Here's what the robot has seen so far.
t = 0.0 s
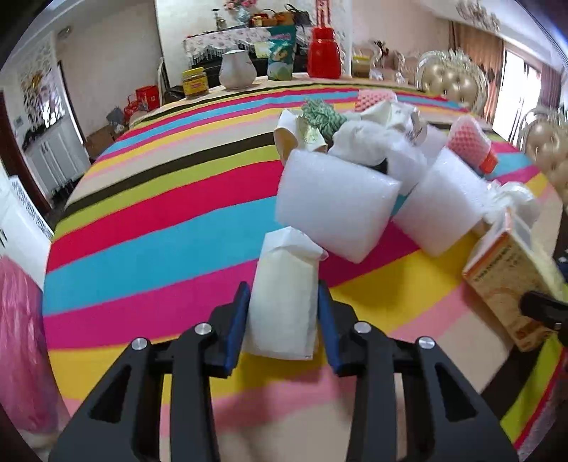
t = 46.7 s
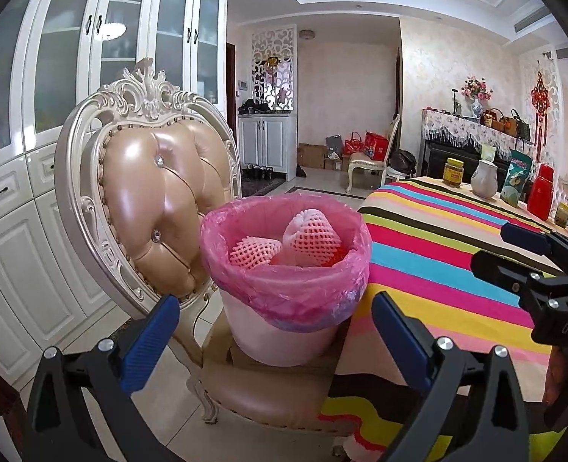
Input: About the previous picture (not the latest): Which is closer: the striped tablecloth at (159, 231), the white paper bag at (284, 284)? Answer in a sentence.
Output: Between the striped tablecloth at (159, 231) and the white paper bag at (284, 284), the one that comes first in depth is the white paper bag.
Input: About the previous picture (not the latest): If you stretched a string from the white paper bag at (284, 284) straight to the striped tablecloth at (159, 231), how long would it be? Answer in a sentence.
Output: The Euclidean distance from the white paper bag at (284, 284) to the striped tablecloth at (159, 231) measures 15 centimeters.
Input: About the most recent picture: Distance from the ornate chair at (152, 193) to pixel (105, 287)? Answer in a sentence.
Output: The actual distance between pixel (105, 287) and the ornate chair at (152, 193) is close to 17 centimeters.
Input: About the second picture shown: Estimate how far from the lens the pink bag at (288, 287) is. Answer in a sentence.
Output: The image puts the pink bag at (288, 287) at a depth of 23 centimeters.
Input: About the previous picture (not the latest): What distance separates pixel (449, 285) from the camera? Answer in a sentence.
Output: The depth of pixel (449, 285) is 14 centimeters.
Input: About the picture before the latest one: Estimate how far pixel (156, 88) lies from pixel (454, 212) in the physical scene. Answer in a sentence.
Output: The vector from pixel (454, 212) to pixel (156, 88) has a length of 292 centimeters.
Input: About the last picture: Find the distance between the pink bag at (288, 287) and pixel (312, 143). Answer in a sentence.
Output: From the pink bag at (288, 287) to pixel (312, 143) it is 432 centimeters.
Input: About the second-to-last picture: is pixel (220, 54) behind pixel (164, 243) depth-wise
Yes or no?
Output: yes
